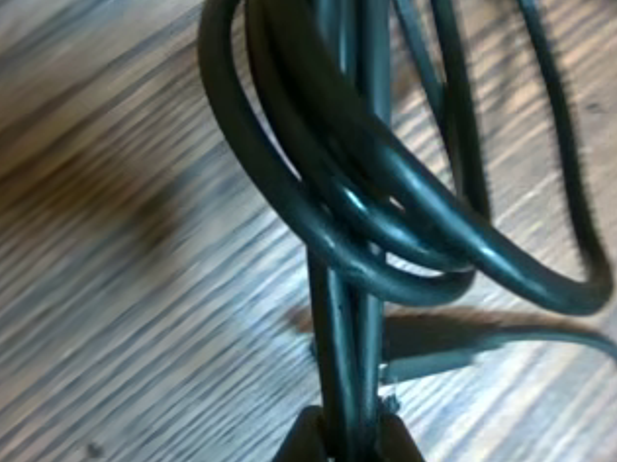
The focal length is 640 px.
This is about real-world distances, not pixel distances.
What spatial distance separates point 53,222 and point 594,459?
167mm

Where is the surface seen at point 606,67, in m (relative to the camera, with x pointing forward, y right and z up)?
(0.149, 0.073, 0.040)

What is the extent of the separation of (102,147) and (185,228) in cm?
2.2

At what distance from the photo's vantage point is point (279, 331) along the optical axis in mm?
141

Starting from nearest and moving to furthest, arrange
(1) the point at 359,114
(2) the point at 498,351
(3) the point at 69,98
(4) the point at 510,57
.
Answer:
(1) the point at 359,114 → (3) the point at 69,98 → (4) the point at 510,57 → (2) the point at 498,351

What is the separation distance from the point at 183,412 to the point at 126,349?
0.77 inches

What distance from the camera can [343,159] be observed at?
7.1cm

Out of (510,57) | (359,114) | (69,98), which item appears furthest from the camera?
(510,57)

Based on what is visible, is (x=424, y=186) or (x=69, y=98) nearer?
(x=424, y=186)

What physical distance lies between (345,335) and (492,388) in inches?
4.16

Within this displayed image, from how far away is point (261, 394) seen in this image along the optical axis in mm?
145

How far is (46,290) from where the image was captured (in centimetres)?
12.3

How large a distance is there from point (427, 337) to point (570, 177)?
0.05 meters

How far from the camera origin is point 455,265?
7.9cm

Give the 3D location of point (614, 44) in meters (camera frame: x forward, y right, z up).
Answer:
(0.147, 0.074, 0.045)

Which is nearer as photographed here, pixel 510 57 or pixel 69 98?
pixel 69 98

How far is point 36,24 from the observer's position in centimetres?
11.0

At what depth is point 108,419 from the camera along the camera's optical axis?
13.5 centimetres

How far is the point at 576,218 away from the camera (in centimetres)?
14.8

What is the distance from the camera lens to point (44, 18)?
0.11m

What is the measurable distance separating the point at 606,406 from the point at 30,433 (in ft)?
0.50

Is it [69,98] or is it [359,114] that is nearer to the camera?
[359,114]

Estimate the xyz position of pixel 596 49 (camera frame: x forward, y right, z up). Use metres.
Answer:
(0.146, 0.069, 0.044)
